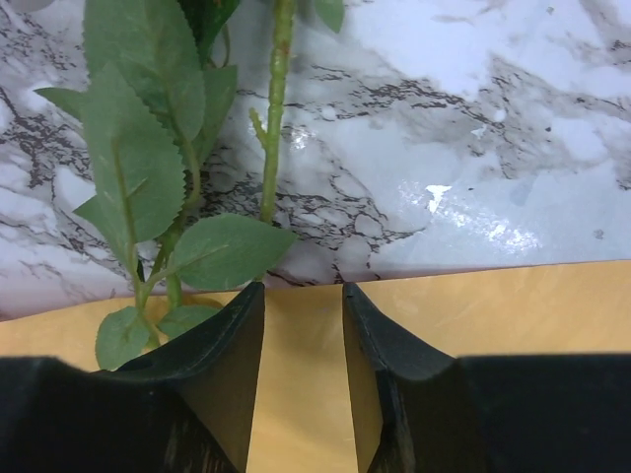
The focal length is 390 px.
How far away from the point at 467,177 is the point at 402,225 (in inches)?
1.26

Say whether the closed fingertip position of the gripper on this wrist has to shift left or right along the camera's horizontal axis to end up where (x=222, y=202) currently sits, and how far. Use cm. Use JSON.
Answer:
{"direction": "left", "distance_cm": 3.4}

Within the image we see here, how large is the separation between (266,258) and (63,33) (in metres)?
0.122

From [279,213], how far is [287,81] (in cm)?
5.3

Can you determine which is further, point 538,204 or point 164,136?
point 538,204

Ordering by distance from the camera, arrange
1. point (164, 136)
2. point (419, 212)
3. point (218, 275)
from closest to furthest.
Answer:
point (164, 136)
point (218, 275)
point (419, 212)

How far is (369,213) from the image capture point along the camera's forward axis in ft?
0.528

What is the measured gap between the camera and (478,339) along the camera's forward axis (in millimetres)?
167

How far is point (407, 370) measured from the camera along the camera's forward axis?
0.067m

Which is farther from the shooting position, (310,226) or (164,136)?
(310,226)

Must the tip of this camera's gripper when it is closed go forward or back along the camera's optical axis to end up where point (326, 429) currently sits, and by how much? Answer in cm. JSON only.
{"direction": "forward", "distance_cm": 2.7}

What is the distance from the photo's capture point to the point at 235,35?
14.9cm

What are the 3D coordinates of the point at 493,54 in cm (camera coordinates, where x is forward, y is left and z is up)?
(14.6, -6.7, 7.0)

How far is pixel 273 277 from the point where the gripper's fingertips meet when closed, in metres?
0.024

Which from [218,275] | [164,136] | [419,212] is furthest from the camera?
[419,212]

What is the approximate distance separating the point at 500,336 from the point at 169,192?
0.477 ft

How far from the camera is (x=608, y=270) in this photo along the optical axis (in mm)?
160

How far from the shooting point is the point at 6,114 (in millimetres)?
160

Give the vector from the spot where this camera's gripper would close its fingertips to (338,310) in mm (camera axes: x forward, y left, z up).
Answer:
(16, -15, -11)

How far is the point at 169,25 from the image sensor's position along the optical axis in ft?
0.349

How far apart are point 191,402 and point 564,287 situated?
159 mm

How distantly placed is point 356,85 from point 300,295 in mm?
88

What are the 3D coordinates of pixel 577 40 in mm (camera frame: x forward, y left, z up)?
(143, -97, 74)

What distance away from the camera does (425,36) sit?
0.478 ft

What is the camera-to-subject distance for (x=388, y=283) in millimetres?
164

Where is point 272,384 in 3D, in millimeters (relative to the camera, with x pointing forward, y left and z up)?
(171, 20, -65)

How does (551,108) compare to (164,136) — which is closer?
(164,136)
